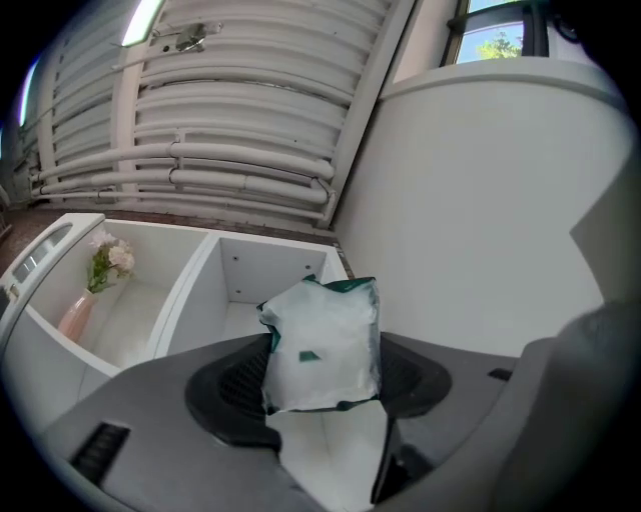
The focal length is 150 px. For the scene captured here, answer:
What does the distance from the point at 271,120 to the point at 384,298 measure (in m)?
1.501

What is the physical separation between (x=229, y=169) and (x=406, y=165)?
1282 millimetres

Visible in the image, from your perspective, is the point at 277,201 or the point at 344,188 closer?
the point at 277,201

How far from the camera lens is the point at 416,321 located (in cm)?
48.9

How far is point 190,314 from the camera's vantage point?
20.8 cm

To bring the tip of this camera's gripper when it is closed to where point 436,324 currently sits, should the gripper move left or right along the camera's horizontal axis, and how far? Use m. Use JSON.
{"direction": "right", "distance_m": 0.377}

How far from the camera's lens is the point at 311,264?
443 millimetres

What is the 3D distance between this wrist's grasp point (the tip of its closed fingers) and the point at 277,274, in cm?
36.6

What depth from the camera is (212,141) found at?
93.6 centimetres

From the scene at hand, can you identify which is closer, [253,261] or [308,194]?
[253,261]

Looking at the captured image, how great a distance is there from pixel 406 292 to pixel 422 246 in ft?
0.639

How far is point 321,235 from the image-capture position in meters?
1.279

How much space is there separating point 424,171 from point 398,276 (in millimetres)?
466

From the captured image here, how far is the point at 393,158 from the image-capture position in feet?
2.293

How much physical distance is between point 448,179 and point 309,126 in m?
1.161

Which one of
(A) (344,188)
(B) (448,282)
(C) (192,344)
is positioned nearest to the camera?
(C) (192,344)

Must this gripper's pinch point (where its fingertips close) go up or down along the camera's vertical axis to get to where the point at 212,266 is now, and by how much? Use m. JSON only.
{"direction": "up", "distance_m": 0.028}

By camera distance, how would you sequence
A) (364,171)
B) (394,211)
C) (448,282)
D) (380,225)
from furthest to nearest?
(364,171) > (380,225) > (394,211) > (448,282)

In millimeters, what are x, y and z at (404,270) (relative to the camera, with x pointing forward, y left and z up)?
(588, -347, -62)

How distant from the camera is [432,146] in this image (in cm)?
46.3

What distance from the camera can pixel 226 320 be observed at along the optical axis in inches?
16.04

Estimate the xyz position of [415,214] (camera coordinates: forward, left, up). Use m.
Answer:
(0.559, -0.389, 0.172)

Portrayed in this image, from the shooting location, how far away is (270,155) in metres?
0.783

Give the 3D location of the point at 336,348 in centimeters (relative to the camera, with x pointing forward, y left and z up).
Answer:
(7.3, -0.8, -5.0)

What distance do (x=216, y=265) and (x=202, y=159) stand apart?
3.853ft

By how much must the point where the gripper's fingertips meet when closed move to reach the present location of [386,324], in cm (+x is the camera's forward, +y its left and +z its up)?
(51.7, -28.7, -26.3)

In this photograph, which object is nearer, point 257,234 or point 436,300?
point 436,300
